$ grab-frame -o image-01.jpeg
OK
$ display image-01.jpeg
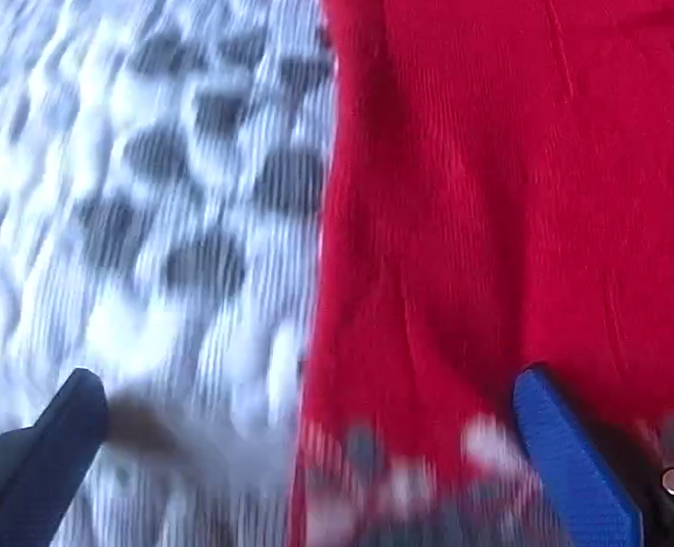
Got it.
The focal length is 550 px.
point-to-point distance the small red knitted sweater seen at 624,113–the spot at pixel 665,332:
2.7 inches
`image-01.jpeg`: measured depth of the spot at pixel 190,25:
6.4 inches
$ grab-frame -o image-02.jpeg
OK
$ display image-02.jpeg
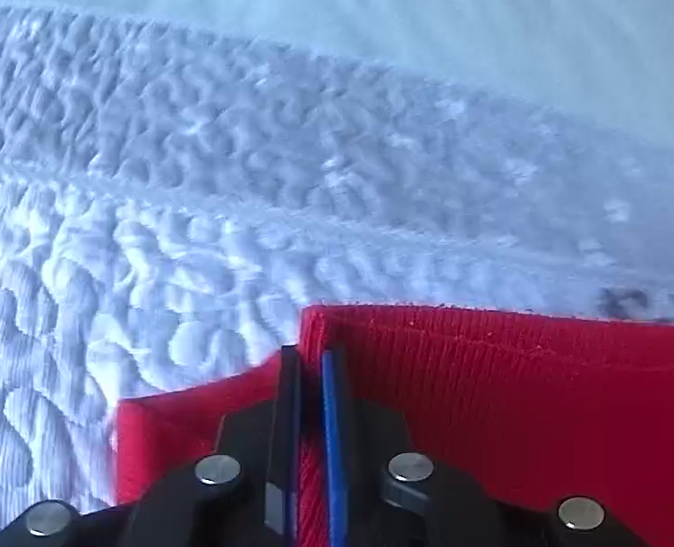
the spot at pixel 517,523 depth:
3.0 inches
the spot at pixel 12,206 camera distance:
9.0 inches
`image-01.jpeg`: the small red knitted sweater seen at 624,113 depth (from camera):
5.7 inches
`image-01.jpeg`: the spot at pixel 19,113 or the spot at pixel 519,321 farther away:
the spot at pixel 19,113
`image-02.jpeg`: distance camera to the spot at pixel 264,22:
14.6 inches
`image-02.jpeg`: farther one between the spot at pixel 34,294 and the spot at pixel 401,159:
the spot at pixel 401,159
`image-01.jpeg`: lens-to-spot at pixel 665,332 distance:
4.7 inches
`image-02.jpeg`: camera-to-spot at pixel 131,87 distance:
11.7 inches
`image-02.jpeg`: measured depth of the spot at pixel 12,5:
11.9 inches
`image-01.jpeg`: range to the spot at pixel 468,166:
5.3 inches
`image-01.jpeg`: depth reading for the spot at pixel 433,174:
5.3 inches
